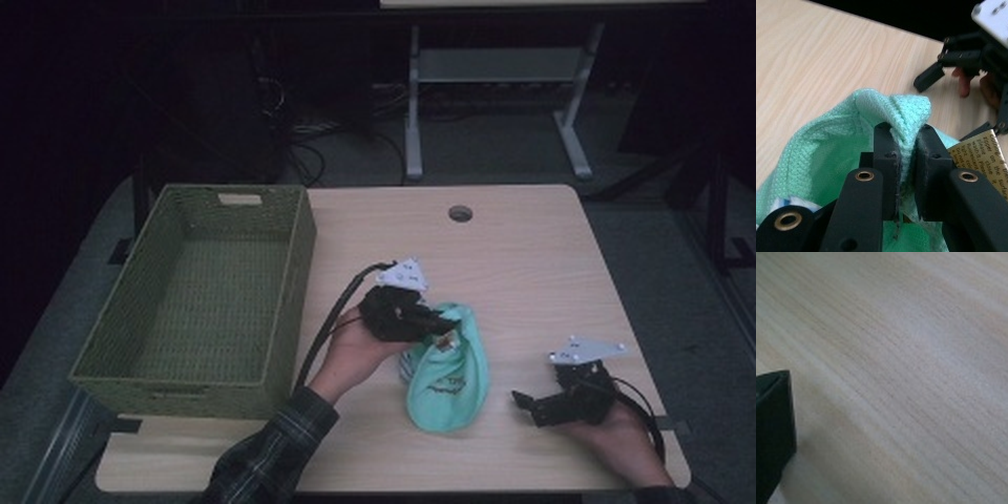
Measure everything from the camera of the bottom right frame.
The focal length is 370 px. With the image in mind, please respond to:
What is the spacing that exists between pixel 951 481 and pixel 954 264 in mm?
73

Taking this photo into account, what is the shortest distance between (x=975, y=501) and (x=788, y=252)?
0.338ft

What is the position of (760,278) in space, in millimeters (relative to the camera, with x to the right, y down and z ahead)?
(-41, -34, 130)

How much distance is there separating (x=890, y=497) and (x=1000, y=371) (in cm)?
4.7

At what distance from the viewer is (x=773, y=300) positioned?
0.12m

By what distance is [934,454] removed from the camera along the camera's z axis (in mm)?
99

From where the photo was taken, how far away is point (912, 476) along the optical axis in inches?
3.82

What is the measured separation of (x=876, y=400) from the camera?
0.351 ft

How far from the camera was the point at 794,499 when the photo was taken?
0.324ft

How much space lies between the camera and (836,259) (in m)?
0.13

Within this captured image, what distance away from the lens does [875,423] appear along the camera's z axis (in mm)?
104

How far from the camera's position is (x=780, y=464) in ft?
0.27

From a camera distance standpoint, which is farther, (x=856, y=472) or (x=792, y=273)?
(x=792, y=273)

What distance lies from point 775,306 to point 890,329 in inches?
1.53

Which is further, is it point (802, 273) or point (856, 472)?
point (802, 273)

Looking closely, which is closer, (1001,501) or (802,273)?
(1001,501)

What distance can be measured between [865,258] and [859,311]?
0.075ft

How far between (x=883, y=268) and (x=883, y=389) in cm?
4.6

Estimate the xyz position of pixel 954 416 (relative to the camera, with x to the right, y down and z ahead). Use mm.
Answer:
(21, 11, 102)

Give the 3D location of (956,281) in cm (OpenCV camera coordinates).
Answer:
(2.5, -3.3, 12.1)

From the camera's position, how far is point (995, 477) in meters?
0.09
